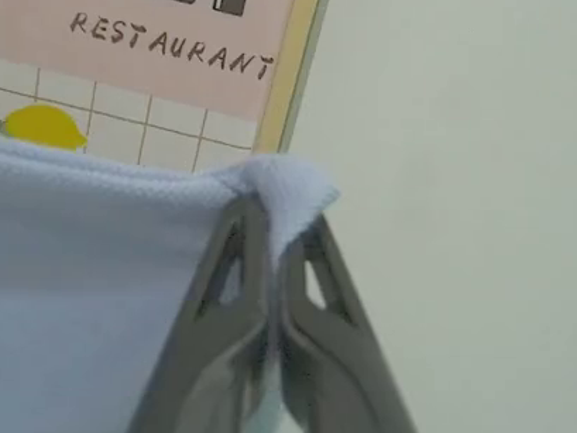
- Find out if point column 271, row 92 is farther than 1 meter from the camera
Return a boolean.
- false
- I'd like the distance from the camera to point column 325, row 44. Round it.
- 0.71 meters
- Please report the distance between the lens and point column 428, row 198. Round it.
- 0.82 meters
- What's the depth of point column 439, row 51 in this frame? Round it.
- 0.74 meters
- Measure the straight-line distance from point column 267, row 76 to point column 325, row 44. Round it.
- 0.15 meters
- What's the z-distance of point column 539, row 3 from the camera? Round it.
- 0.72 meters
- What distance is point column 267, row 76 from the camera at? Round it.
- 0.59 meters
